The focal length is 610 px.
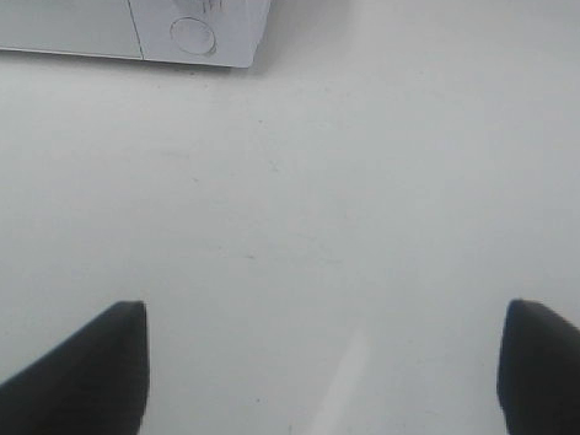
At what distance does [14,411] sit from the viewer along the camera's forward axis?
0.267ft

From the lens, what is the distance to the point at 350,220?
0.439 m

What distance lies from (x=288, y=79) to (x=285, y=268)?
19.4cm

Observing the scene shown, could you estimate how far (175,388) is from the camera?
1.218ft

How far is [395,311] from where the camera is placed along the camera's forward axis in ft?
1.296

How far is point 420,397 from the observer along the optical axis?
0.362m

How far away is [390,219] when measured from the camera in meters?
0.439

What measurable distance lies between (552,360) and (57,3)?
49.1cm

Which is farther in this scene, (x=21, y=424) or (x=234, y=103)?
(x=234, y=103)

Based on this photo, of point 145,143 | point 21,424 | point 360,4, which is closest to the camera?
point 21,424

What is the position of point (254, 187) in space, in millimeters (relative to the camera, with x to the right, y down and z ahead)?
(-26, -23, 460)

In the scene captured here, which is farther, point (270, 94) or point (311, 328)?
point (270, 94)

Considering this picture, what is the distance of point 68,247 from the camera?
1.421 ft

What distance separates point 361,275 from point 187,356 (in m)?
0.122

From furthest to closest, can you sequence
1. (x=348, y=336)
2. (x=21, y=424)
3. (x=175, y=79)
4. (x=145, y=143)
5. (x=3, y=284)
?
(x=175, y=79), (x=145, y=143), (x=3, y=284), (x=348, y=336), (x=21, y=424)

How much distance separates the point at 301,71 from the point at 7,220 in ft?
0.857

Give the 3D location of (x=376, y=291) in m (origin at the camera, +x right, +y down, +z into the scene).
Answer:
(0.057, 0.049, 0.404)

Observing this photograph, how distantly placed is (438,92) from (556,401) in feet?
1.481

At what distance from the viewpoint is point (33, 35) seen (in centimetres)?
51.9

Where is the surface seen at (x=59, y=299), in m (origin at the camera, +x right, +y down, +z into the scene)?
(-0.147, 0.052, 0.410)

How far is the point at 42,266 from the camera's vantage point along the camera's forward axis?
1.392 ft

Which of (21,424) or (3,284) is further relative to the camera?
(3,284)
